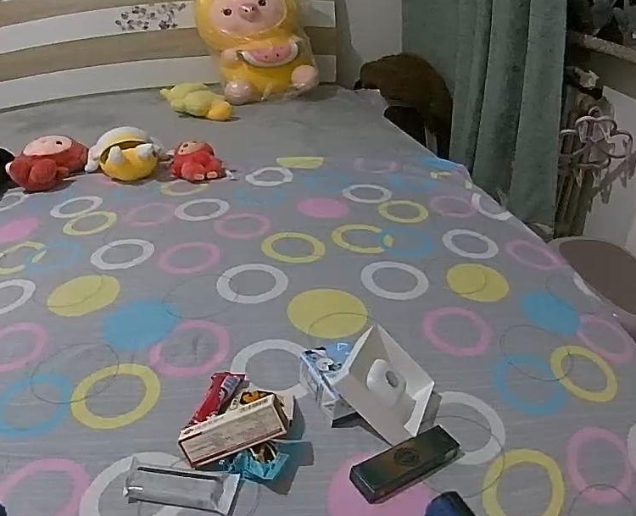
I want to know how far the surface at (29, 474) is from the camera. Reply in plain English.
Looks like 1.4 ft.
What's the depth of the surface at (497, 129) in this frame? Reply in plain English.
4.6 ft or so.
what depth is the surface at (13, 291) at
Reply in plain English.
2.3 ft, roughly.
The surface at (447, 321) or the surface at (476, 101), which one's closer? Reply in plain English.
The surface at (447, 321) is closest.
